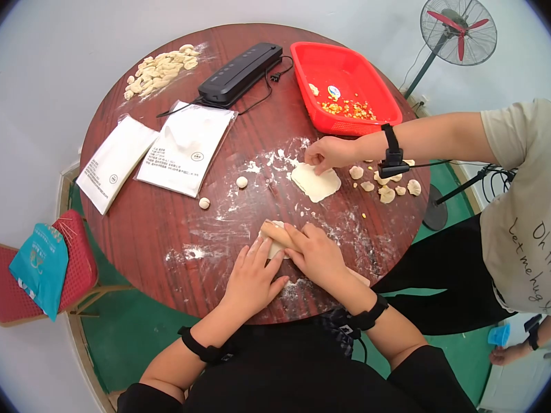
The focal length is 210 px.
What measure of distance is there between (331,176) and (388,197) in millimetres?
157

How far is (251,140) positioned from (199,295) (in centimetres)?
36.5

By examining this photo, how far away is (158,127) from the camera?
484mm

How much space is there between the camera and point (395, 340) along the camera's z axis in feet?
0.82

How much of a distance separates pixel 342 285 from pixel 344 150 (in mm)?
253

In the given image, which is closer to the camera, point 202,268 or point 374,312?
point 374,312

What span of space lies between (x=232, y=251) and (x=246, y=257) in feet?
0.15

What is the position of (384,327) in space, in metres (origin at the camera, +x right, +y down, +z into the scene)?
(0.178, 0.198, 0.273)

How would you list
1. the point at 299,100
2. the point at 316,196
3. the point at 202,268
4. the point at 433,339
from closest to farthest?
1. the point at 202,268
2. the point at 316,196
3. the point at 299,100
4. the point at 433,339

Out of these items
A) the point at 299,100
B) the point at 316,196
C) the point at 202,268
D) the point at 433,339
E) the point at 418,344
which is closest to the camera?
the point at 418,344

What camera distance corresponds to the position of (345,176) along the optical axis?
1.609 feet

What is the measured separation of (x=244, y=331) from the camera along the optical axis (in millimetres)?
357

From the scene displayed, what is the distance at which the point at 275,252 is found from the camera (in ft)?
1.34

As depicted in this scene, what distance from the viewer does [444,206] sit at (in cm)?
108.4

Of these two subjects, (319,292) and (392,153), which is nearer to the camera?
(392,153)

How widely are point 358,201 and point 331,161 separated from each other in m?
0.12

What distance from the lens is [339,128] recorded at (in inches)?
18.90

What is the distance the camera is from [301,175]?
474mm

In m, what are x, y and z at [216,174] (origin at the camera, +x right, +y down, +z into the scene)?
(-0.129, -0.070, 0.453)

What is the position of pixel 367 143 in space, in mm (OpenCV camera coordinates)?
(176, -121, 369)

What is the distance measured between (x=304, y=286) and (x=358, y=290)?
0.393ft

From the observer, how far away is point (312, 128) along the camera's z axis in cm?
52.1

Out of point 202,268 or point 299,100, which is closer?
point 202,268
